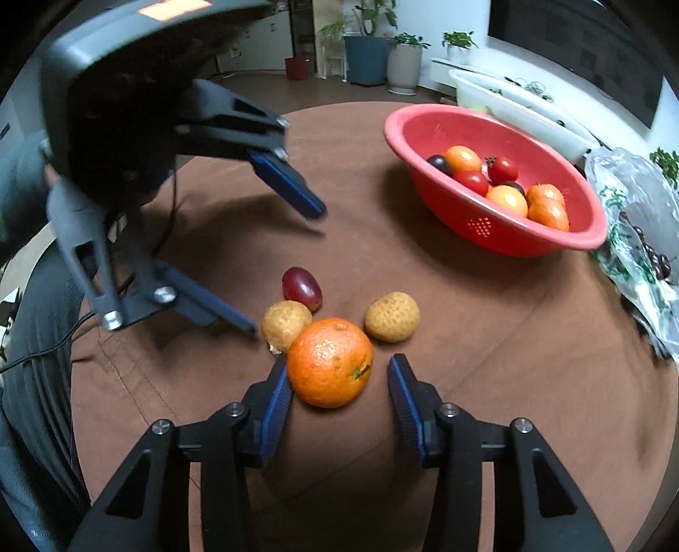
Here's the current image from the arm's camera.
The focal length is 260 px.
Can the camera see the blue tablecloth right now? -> No.
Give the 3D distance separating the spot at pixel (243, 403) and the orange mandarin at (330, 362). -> 4 cm.
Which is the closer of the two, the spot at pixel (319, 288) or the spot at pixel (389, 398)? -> The spot at pixel (389, 398).
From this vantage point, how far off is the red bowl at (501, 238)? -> 13 cm.
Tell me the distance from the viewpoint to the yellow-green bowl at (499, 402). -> Yellow-green bowl not visible.
